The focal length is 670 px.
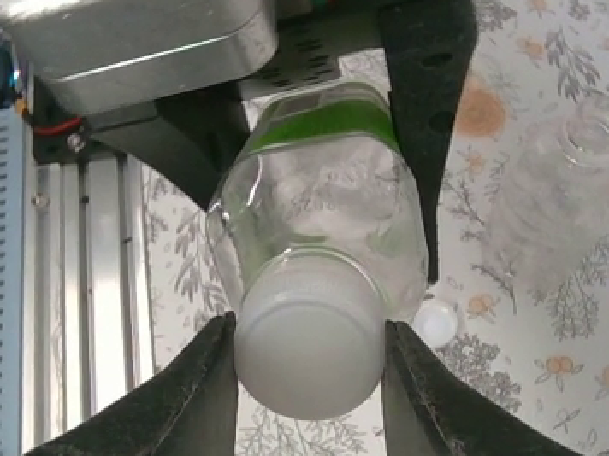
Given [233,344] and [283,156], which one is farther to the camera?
[283,156]

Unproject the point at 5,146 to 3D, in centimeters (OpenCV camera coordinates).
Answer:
(-23.1, -6.3, 52.7)

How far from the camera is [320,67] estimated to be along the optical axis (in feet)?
0.636

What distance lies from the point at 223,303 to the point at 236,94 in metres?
0.272

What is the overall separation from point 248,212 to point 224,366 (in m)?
0.058

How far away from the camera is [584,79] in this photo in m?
0.515

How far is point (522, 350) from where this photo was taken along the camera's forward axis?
1.407 feet

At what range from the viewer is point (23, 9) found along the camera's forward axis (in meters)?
0.106

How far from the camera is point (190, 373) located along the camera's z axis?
107 mm

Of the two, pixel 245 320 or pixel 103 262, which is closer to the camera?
pixel 245 320

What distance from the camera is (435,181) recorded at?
20.8 centimetres

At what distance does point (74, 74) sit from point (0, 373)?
1.284ft

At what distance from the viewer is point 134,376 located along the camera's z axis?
44.2 centimetres

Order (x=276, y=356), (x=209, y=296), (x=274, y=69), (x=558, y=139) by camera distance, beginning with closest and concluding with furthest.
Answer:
(x=276, y=356) → (x=274, y=69) → (x=558, y=139) → (x=209, y=296)

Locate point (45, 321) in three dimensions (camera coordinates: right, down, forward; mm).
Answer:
(-177, 65, 462)

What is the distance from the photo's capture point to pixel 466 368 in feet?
1.401

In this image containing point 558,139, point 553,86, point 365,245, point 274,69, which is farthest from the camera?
point 553,86

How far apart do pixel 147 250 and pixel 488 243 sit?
23.9cm

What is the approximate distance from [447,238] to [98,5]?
1.271 feet

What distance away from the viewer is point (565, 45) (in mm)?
530

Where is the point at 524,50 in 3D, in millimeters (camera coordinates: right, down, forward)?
(174, -141, 531)

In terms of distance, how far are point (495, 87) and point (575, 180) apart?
199mm

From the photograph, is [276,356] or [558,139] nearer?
[276,356]
